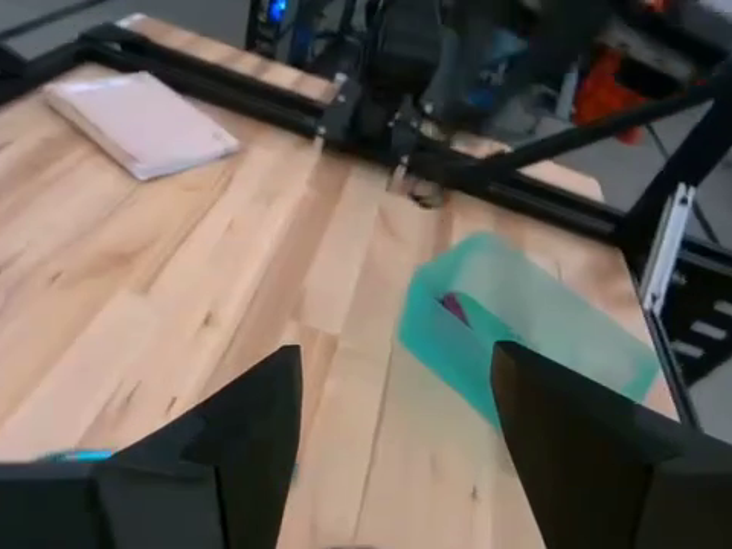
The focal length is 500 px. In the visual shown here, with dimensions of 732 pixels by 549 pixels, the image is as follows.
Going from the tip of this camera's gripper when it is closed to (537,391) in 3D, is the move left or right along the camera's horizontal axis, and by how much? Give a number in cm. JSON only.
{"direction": "right", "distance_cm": 2.2}

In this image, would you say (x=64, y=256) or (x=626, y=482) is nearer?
(x=626, y=482)

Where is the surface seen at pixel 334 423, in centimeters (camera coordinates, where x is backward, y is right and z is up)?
(-35.1, -2.3, -10.6)

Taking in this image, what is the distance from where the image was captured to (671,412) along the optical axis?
0.462 m

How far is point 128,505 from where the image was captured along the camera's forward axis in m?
0.039

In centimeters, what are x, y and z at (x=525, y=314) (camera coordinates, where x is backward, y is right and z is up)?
(-46.9, 15.0, -3.8)

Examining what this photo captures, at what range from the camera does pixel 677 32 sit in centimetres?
22.8

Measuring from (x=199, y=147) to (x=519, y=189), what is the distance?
407 mm

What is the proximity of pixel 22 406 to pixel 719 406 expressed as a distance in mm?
2261

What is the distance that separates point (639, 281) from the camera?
1.983 feet

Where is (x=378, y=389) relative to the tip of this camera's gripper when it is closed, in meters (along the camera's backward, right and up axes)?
(-0.274, 0.003, -0.069)

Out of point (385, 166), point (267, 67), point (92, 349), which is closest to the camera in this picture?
point (92, 349)

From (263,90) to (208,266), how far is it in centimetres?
32.8

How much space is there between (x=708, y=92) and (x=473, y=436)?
0.440 metres

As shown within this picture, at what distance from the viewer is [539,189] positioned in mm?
670

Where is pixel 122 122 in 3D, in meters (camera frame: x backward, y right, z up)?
(-0.515, -0.258, 0.161)

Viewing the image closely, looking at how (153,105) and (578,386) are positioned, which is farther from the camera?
(153,105)

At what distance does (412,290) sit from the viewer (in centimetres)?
39.2

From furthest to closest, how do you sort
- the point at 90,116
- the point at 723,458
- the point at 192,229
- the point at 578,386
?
1. the point at 90,116
2. the point at 192,229
3. the point at 578,386
4. the point at 723,458

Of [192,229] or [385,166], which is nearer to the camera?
[192,229]

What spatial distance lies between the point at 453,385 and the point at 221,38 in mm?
3035

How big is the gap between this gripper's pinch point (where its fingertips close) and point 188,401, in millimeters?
263

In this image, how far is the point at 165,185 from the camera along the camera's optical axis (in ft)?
1.586

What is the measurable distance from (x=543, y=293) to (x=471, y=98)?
26.6 cm

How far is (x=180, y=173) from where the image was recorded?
1.648 ft

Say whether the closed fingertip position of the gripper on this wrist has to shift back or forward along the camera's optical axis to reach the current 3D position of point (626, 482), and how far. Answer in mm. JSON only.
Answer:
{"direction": "back", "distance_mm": 47}

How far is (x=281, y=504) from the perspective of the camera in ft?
0.282
